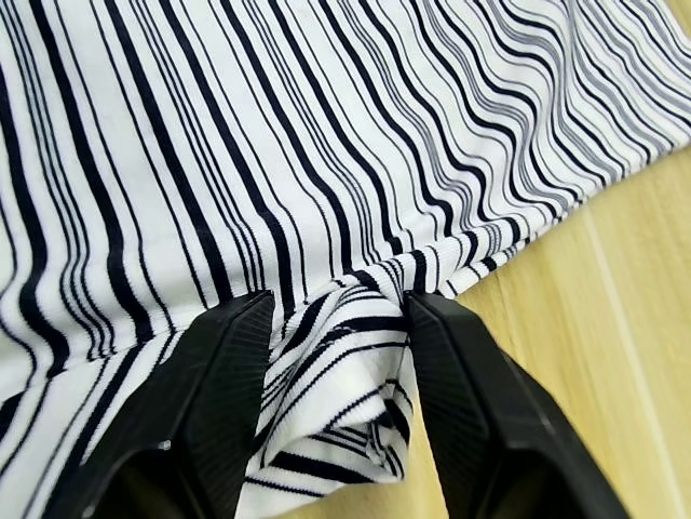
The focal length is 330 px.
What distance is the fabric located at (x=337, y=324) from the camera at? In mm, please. 93 millimeters
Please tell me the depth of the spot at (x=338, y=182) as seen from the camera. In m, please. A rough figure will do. 0.12 meters
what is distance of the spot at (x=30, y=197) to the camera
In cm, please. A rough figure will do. 10 centimeters
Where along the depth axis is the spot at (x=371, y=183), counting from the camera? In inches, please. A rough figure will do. 5 inches
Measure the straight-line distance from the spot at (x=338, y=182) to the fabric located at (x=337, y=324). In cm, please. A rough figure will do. 6 centimeters
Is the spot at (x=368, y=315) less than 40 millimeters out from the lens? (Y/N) N
